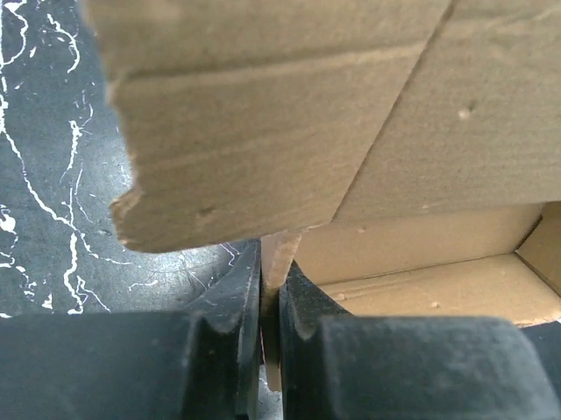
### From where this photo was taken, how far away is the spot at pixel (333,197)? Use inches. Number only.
2.7

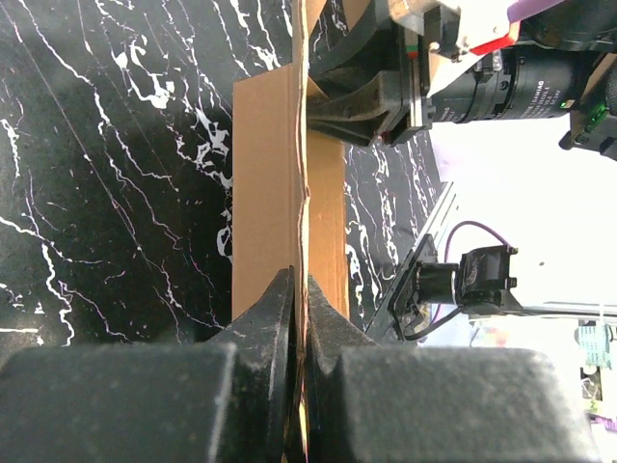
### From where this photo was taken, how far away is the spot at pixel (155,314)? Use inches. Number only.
9.3

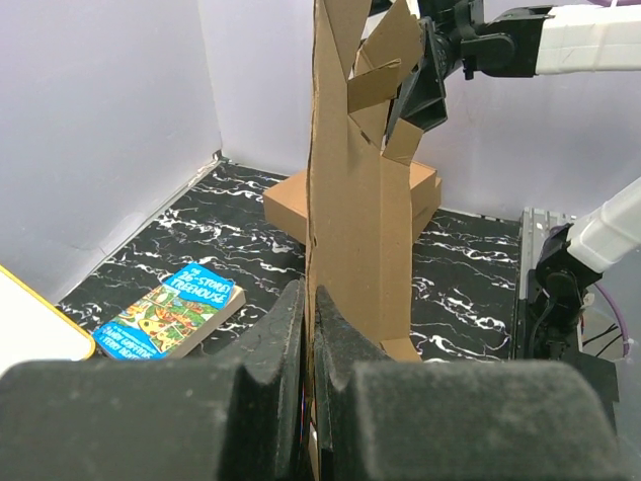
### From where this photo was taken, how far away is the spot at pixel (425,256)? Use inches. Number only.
28.8

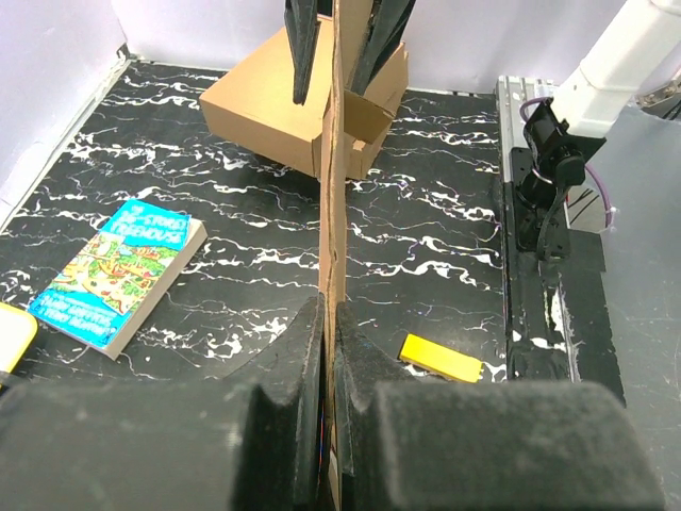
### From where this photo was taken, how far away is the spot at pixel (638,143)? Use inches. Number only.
26.7

